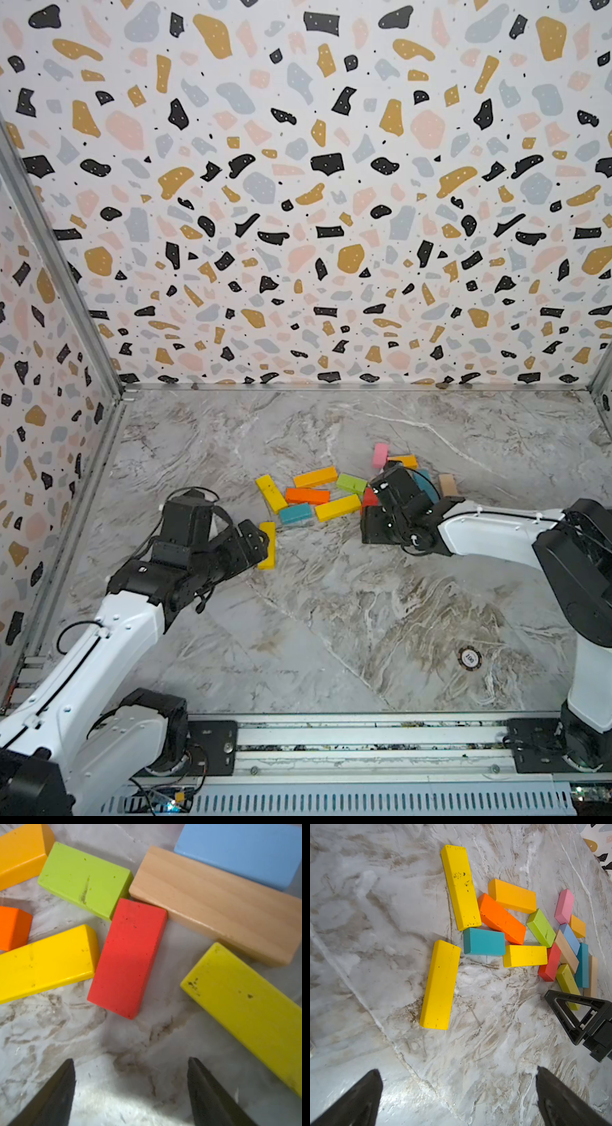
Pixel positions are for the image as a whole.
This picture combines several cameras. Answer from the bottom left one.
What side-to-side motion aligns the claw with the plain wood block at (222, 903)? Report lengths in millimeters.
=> Right: 46 millimeters
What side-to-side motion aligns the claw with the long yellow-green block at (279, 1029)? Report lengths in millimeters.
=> Right: 67 millimeters
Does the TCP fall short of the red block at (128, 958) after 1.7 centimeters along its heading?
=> Yes
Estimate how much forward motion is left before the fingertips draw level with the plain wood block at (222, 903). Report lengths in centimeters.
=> 3.3 centimeters
